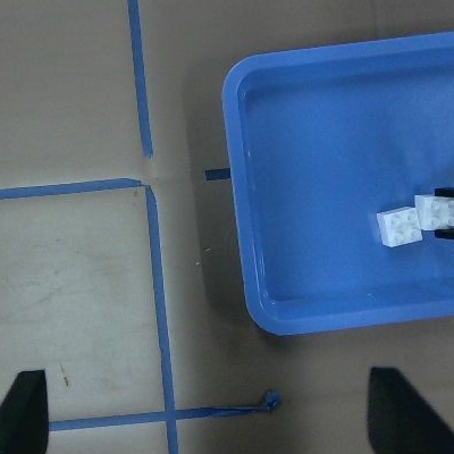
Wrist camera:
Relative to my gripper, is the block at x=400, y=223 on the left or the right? right
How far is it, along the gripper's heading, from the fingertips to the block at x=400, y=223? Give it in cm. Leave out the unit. 34.9
